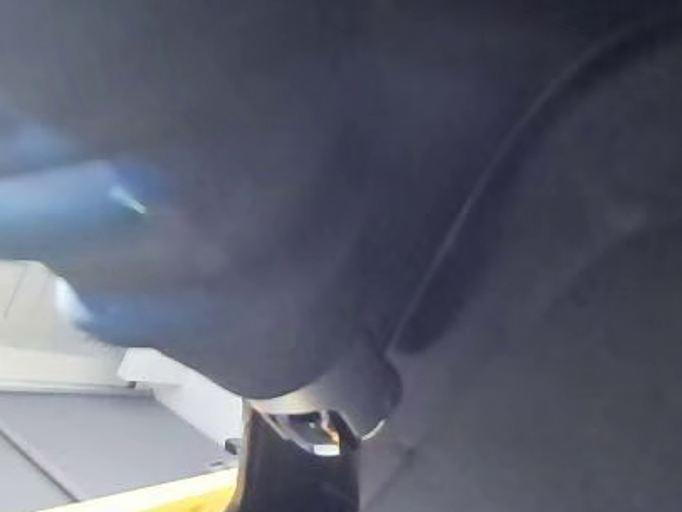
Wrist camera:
depth of the spot at pixel (499, 101) ... 11.5 centimetres.
sensor-to-spot at pixel (170, 153) distance ... 7.5 centimetres.
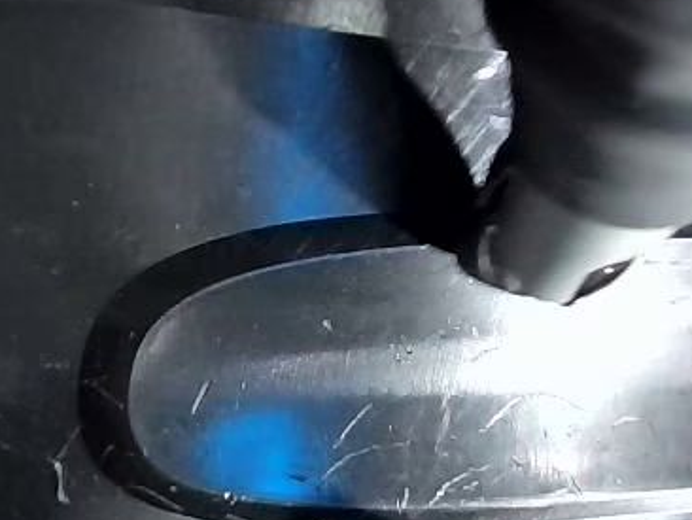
depth of the spot at pixel (331, 426) ... 11.9 centimetres.
sensor-to-spot at pixel (201, 52) distance ... 8.3 centimetres.
